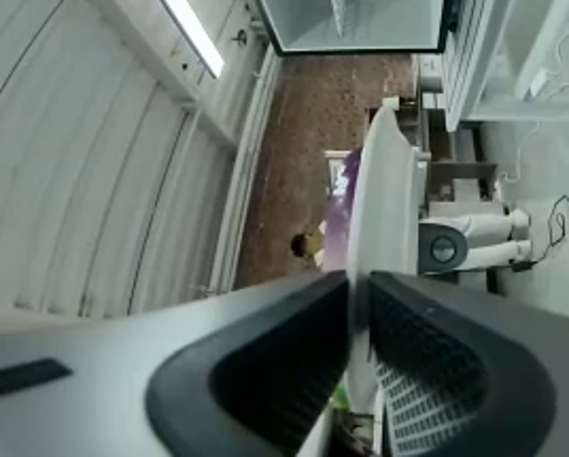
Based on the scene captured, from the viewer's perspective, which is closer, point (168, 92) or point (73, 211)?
point (73, 211)

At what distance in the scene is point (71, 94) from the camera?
73.42 inches

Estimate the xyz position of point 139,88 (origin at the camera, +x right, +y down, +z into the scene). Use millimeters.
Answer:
(-1215, -1037, 2403)

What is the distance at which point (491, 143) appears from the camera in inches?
97.98

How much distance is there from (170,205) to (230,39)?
2070mm

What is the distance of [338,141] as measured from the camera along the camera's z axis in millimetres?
3525

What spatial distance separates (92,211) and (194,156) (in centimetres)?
124.0

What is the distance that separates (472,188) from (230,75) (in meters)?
2.988

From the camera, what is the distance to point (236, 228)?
3.466m

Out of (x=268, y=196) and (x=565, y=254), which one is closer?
(x=565, y=254)

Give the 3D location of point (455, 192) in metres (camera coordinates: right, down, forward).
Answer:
(1.599, -0.274, 2.768)

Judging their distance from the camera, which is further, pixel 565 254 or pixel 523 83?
pixel 565 254

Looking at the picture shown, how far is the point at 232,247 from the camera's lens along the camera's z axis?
3442 mm

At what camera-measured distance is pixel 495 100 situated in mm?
717

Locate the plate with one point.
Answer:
[381, 194]

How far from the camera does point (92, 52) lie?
1.914 meters

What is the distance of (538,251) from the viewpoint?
1.715 meters

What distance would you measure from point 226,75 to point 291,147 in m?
1.152
